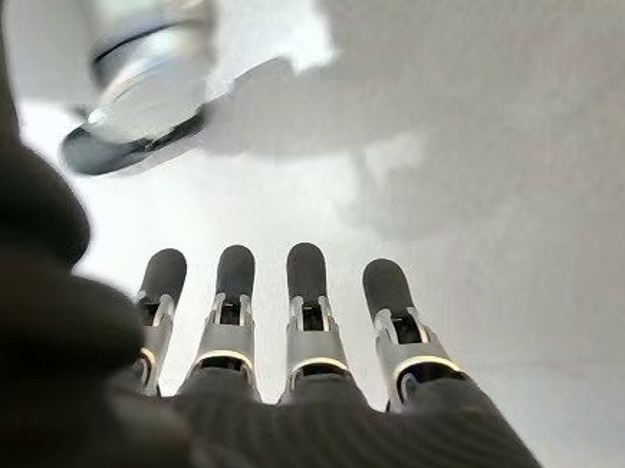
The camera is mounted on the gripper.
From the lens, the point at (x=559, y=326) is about 537mm away.
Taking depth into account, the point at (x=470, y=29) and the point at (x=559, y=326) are 338mm apart.
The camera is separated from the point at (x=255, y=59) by 493mm.
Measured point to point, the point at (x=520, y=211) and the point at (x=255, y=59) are 334mm apart.
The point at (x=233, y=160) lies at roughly 537mm from the camera.
